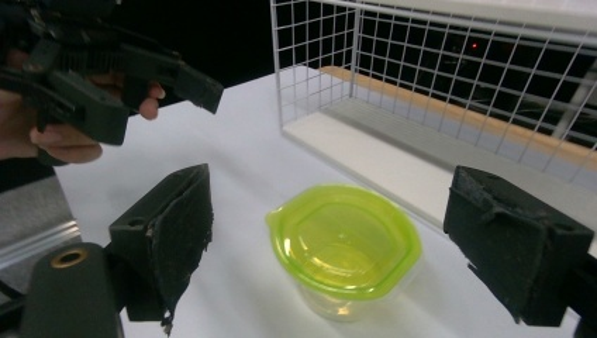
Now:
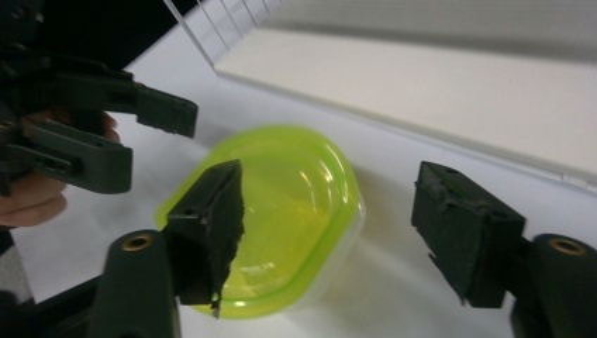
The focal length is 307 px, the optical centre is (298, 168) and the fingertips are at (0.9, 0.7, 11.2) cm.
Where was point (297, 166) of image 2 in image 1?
[369, 219]
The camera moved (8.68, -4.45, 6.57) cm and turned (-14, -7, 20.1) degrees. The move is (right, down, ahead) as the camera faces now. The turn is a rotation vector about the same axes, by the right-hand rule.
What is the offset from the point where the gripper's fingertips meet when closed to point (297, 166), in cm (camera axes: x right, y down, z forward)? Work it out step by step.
Same point in image 1: (369, 219)
Lens distortion: small
Without the rotation = (369, 219) rotated by (14, 7, -20.1) degrees = (410, 110)
Shift in x = 410 - 297 = 113 px
Pixels from centre = 410 - 298 = 112 px
Depth = (focal length * move right - pixels from centre * move ahead) / shift = (307 * 8.68 - 112 * 6.57) / 113 = (2664.76 - 735.84) / 113 = 1928.92 / 113 = 17.1 cm
Right of the camera = (x - centre x) * depth / focal length = (297 - 298) * 17.1 / 307 = -0.1 cm
Down from the camera = (y - centre y) * depth / focal length = (166 - 168) * 17.1 / 307 = -0.1 cm
Offset = (right, down, depth) - fingertips = (-0.1, -0.1, 17.1) - (0.9, 0.7, 11.2) = (-1.0, -0.8, 5.9) cm
Between the fingers? no
